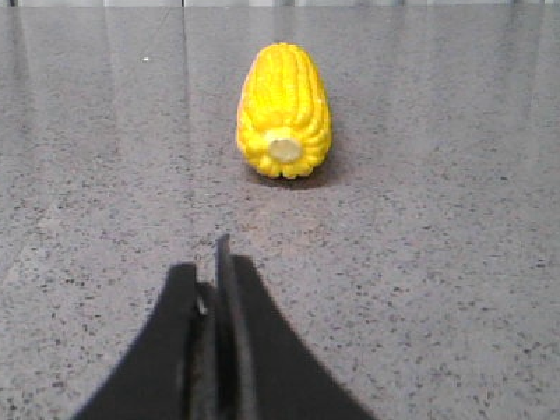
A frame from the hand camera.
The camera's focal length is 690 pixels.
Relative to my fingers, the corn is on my right.
